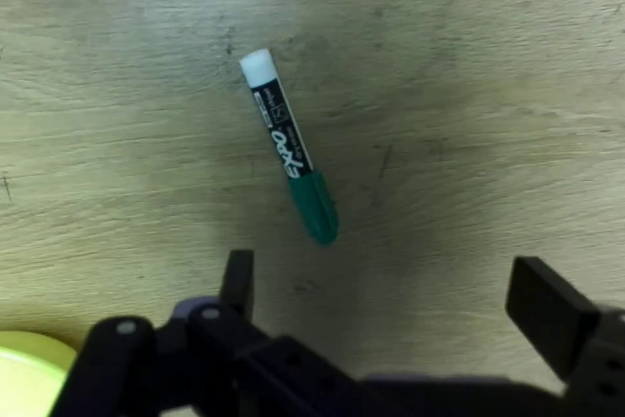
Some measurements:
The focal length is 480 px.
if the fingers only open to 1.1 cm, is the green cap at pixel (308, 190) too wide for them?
Yes.
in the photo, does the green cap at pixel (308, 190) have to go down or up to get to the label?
up
